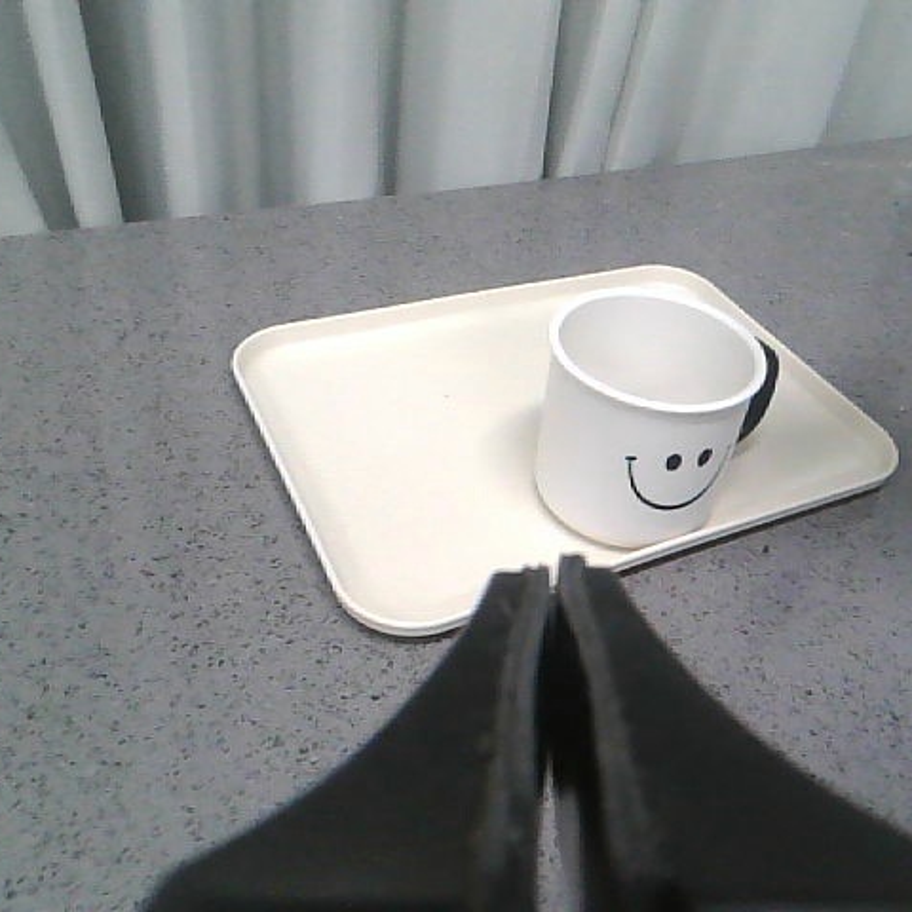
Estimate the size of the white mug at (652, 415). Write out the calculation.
Real size ~ 11.7 cm
Edges: (631, 545), (673, 294)
Apparent size = sqrt((673 - 631)**2 + (545 - 294)**2) = 254 px
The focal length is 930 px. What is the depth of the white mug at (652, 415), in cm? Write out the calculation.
Depth = focal length * real size / apparent size = 930 * 11.7 / 254 = 42.8 cm
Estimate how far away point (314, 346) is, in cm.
51.0
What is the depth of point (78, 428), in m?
0.438
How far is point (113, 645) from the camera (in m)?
0.349
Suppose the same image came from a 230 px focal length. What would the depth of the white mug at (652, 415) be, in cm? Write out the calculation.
Depth = focal length * real size / apparent size = 230 * 11.7 / 254 = 10.6 cm
